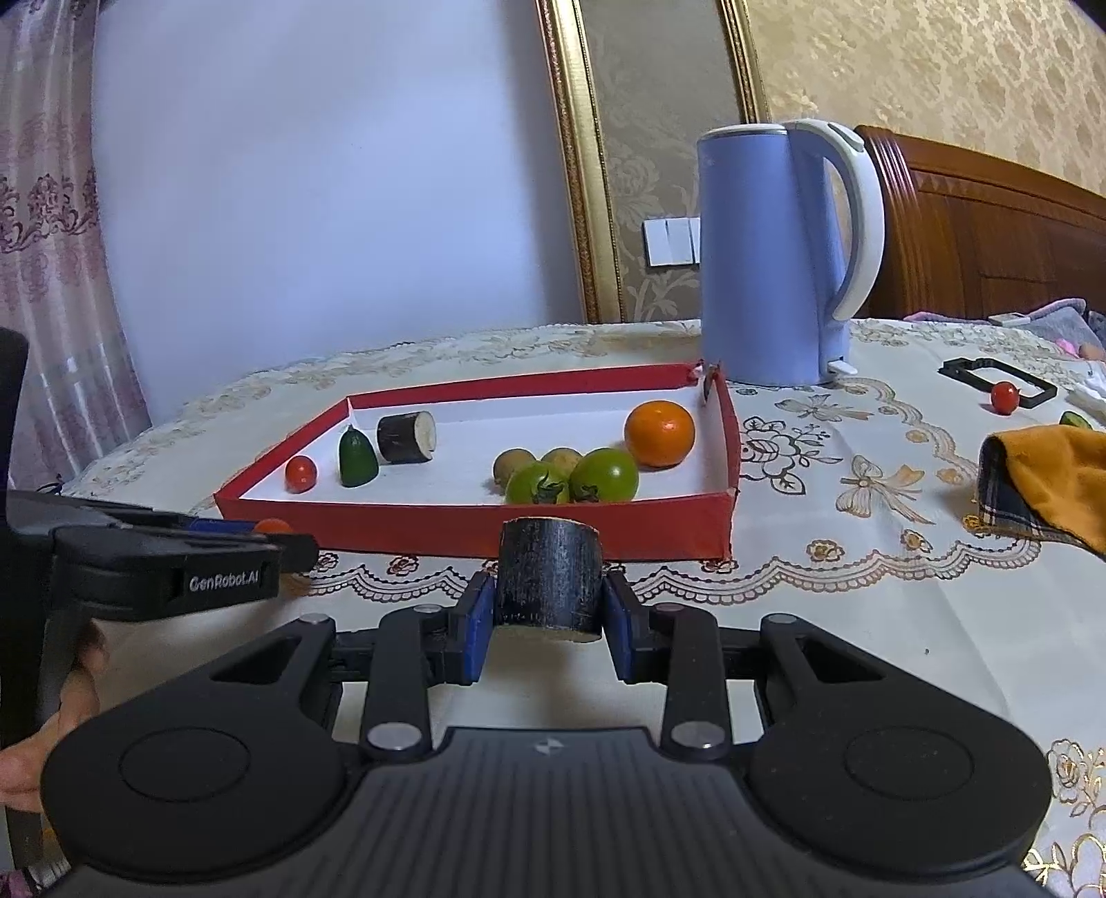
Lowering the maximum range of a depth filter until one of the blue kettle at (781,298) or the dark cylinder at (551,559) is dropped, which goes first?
the blue kettle
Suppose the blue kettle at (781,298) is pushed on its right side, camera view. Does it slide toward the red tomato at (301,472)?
yes
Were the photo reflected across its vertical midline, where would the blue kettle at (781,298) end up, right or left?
left
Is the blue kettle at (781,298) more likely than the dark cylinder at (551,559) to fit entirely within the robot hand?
no
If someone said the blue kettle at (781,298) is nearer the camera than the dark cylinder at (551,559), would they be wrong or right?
wrong
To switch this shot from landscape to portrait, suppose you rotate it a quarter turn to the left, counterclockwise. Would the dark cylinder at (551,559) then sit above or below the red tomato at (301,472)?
above
